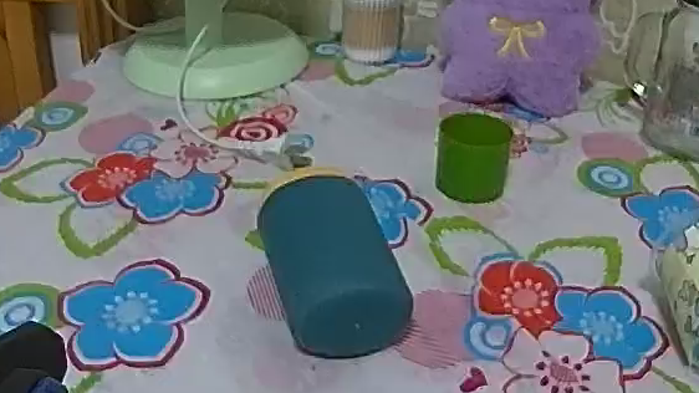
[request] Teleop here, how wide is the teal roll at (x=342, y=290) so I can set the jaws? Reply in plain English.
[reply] 6.0 cm wide.
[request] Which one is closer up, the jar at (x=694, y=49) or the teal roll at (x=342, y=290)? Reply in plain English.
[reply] The nearer one is the teal roll.
